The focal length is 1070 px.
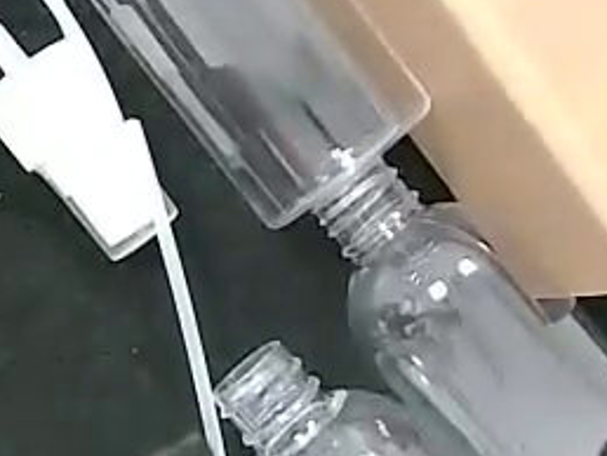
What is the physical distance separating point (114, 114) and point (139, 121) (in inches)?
0.86

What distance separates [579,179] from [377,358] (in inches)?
2.18

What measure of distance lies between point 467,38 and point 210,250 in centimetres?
7.6

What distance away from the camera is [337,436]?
20.9 cm

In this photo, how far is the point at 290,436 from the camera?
0.208 m

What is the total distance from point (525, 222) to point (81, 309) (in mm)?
95

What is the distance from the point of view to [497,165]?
21.4 centimetres

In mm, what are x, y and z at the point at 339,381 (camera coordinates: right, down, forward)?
(8, 35, 237)

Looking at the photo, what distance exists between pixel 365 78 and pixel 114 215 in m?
0.056

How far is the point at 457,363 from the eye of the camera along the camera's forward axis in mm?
216

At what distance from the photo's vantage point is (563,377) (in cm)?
22.0

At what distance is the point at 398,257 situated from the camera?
21.5 centimetres

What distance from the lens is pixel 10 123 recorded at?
0.679 feet

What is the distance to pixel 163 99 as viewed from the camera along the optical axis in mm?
236

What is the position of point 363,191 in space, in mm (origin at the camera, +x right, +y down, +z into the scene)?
(12, -7, 213)

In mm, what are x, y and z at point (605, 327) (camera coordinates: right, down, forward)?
(73, 24, 258)

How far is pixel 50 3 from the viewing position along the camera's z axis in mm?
225

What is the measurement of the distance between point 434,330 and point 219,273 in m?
0.050
